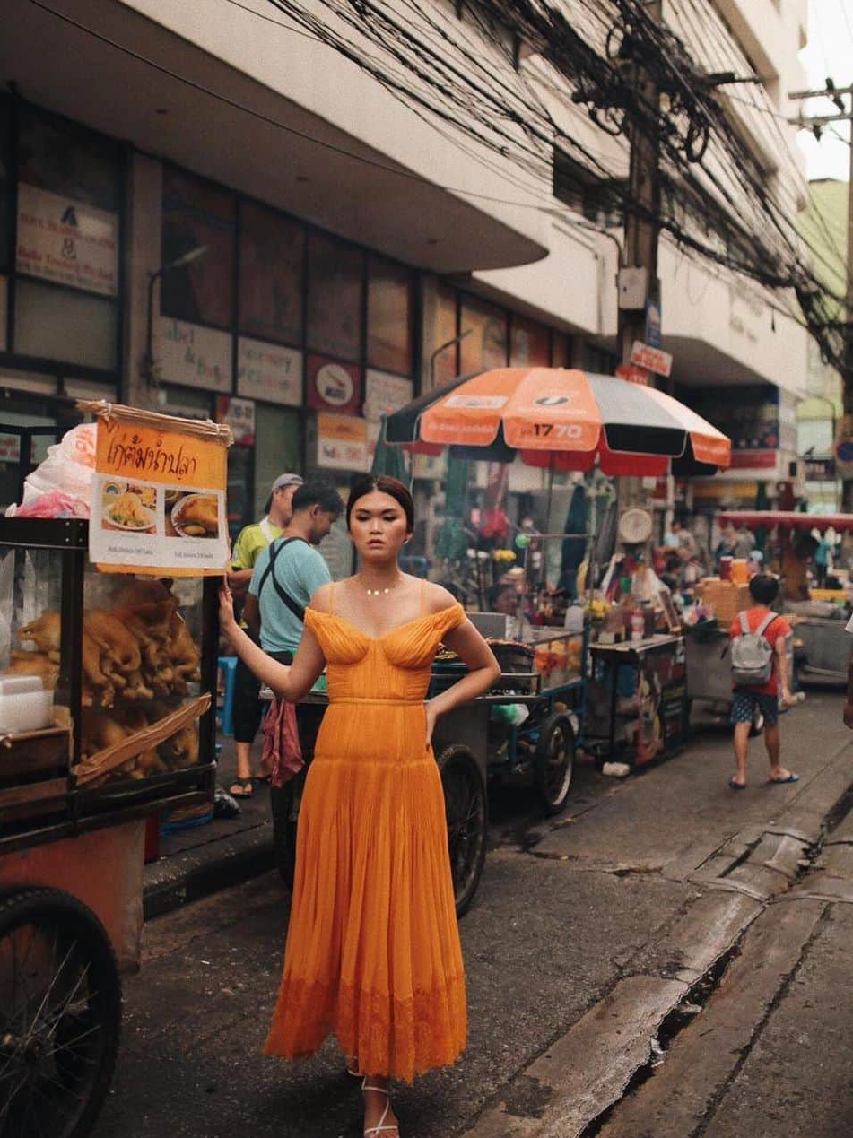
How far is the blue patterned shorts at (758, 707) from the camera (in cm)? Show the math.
Edges: (731, 708), (779, 708)
Real span ≈ 35.7 cm
Span in the image = 779 - 731 = 48 px
Focal length ≈ 1210 px
Distance from the camera = focal length * real span / span in the image = 1210 * 35.7 / 48 = 899.9 cm
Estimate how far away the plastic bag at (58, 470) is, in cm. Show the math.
Edges: (84, 423), (84, 519)
Real span ≈ 30.3 cm
Span in the image = 519 - 423 = 96 px
Distance from the camera = focal length * real span / span in the image = 1210 * 30.3 / 96 = 381.9 cm
